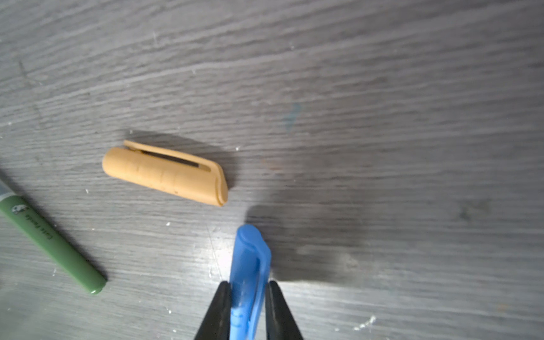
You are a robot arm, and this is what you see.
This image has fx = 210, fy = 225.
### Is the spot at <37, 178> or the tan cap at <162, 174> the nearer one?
the tan cap at <162, 174>

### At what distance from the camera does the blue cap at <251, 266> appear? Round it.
about 9cm

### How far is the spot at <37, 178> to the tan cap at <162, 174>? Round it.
about 10cm

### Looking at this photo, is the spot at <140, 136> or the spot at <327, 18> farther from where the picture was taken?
the spot at <140, 136>

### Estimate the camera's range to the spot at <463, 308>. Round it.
about 9cm

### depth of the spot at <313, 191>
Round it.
about 9cm

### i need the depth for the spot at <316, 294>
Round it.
about 10cm

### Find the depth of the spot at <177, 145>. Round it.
about 9cm

